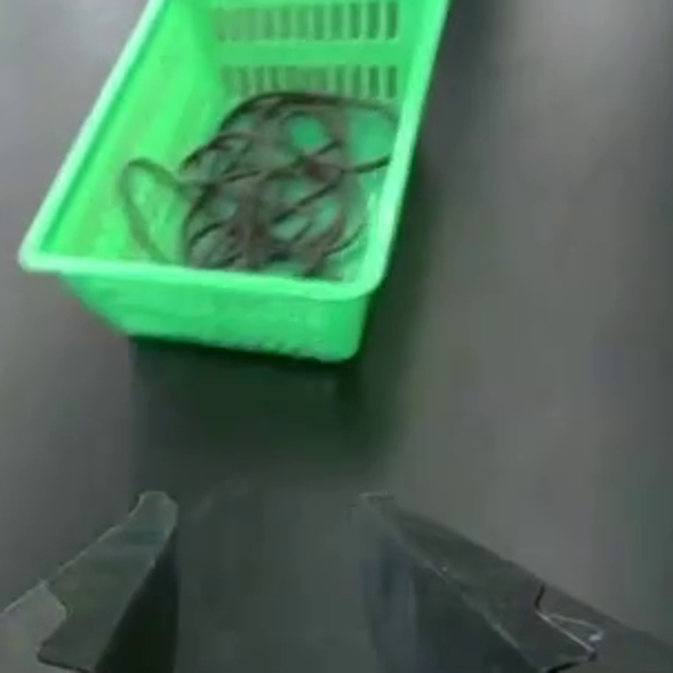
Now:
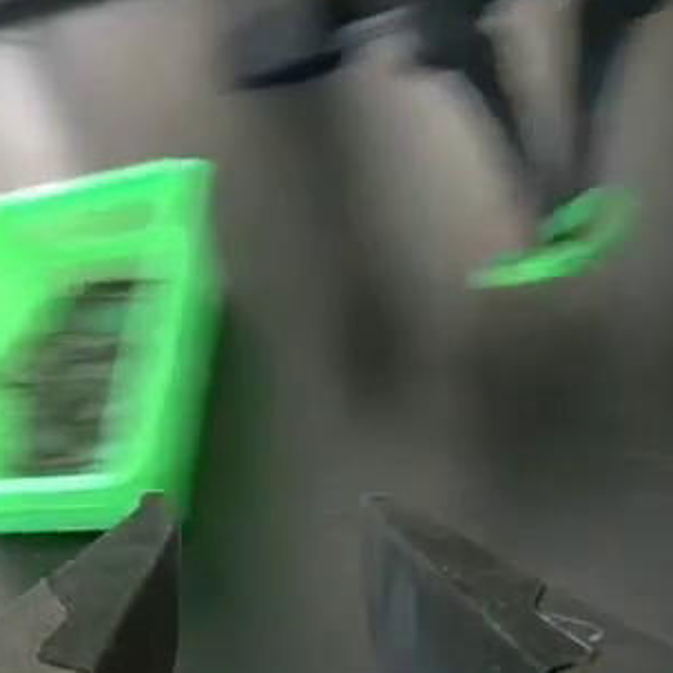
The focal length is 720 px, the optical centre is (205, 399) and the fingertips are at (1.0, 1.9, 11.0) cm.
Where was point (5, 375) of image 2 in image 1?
[183, 175]
